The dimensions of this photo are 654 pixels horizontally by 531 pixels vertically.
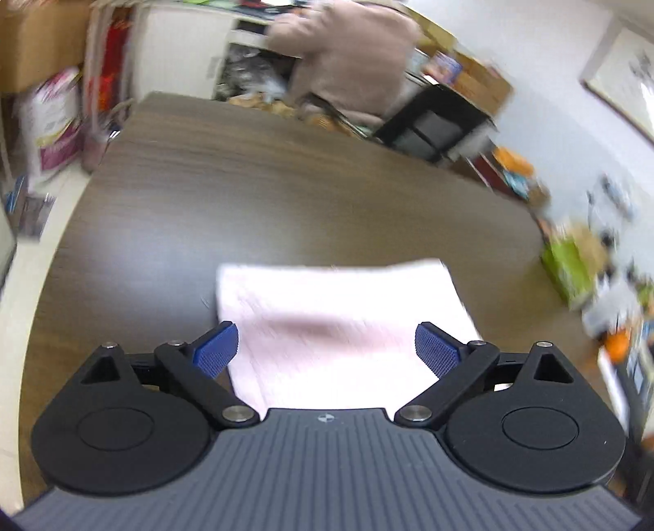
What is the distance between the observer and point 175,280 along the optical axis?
0.667 feet

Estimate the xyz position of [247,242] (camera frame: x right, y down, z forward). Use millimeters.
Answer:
(-70, -10, 257)

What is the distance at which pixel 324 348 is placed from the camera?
0.206 meters

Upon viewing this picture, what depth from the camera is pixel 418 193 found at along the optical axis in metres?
0.461

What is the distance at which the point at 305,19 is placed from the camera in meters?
0.768

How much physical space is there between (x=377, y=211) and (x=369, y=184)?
0.208ft

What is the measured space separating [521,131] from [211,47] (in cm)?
181.9

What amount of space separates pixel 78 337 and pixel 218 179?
213 mm

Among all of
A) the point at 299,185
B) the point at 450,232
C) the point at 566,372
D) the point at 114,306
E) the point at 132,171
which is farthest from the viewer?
the point at 450,232

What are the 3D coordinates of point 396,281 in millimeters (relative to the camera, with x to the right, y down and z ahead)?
(64, 26, 285)

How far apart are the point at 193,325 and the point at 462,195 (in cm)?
52.3

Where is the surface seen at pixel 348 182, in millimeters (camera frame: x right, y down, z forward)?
(25, -93, 397)

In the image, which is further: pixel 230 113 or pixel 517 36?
pixel 517 36

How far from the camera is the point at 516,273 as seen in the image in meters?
0.418

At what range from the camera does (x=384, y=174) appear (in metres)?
0.462

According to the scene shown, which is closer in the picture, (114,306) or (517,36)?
(114,306)

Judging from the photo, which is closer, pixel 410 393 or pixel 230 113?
pixel 410 393

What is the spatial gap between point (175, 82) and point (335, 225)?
1.255 m

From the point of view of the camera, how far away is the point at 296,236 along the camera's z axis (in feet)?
0.937

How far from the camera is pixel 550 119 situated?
134.4cm

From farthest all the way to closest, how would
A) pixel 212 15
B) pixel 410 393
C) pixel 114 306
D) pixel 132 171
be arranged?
pixel 212 15
pixel 132 171
pixel 410 393
pixel 114 306

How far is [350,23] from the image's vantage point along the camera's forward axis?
754mm
